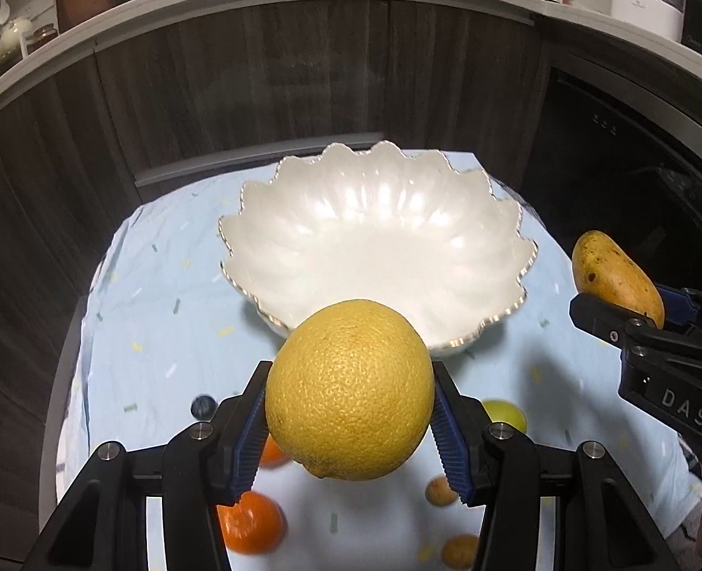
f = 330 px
Prompt: Say whether point (334, 371) is located less than 6 inches from the camera that shot this.
Response: yes

Prompt: Is it the case that point (365, 474) is closer to the camera than point (501, 499)?
Response: no

Prompt: the depth at point (398, 430)? Roughly is fine.
Response: Roughly 3 inches.

